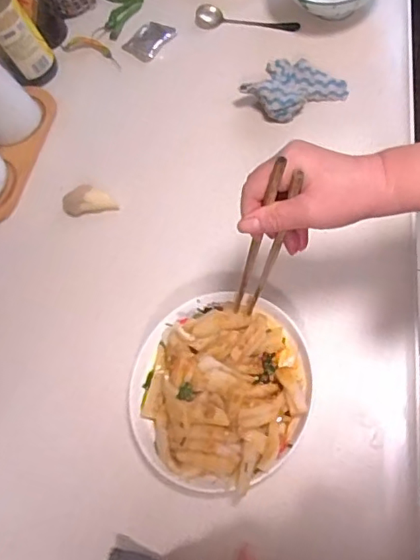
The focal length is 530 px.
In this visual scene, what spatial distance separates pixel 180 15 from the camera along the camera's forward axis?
754 mm

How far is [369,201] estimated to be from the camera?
35.7 centimetres

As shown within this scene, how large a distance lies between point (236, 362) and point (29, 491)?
23.3cm

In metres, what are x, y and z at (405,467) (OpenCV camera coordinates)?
(0.186, 0.170, 0.523)

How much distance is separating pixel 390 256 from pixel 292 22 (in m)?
0.386

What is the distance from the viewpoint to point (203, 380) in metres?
0.531

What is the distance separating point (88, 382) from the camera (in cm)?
62.0

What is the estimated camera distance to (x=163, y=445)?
0.541m

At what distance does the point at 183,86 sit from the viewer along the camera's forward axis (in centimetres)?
71.3

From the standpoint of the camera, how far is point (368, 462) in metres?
0.527

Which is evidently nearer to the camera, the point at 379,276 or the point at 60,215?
the point at 379,276

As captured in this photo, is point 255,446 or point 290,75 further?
point 290,75

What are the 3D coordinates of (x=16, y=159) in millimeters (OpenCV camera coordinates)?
(-247, -163, 714)

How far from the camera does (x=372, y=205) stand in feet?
1.179

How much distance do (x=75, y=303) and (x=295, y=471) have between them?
0.301 meters

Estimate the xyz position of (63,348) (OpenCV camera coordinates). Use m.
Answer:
(-0.154, 0.065, 0.637)

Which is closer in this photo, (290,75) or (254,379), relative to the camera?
(254,379)

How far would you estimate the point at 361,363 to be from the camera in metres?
0.553

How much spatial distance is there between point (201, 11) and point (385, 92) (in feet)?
0.990

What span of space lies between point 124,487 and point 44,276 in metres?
0.246

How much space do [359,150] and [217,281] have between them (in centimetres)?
25.2
